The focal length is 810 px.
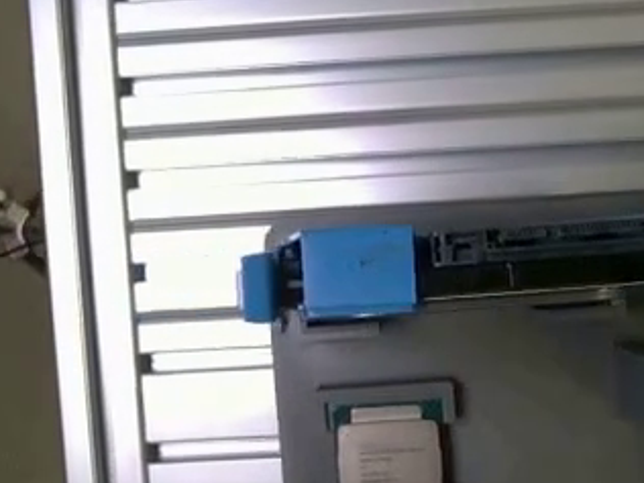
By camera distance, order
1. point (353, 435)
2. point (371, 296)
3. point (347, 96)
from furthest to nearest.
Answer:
point (347, 96) > point (353, 435) > point (371, 296)

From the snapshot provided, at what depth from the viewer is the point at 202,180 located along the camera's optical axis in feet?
1.141

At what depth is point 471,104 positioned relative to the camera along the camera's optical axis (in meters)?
0.338

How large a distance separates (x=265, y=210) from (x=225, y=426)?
3.71 inches

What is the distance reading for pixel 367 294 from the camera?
7.12 inches

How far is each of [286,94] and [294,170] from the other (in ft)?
0.104

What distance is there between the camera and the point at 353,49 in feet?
1.122

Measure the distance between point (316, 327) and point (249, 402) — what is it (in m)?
0.066

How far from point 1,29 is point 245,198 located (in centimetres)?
100.7

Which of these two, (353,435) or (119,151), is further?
(119,151)

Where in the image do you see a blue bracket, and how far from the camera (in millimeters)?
[361,272], 181 millimeters

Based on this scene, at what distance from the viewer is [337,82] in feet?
1.124

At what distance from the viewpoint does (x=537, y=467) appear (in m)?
0.326

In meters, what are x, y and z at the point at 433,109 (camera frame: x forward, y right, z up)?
(0.339, 0.047, 0.055)

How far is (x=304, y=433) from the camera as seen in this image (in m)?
0.332

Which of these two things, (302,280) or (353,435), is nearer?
(302,280)

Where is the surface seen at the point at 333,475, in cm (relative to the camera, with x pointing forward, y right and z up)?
(32.7, 0.5, -9.7)

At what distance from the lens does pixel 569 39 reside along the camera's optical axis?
1.095 feet

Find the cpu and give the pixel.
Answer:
(392, 463)
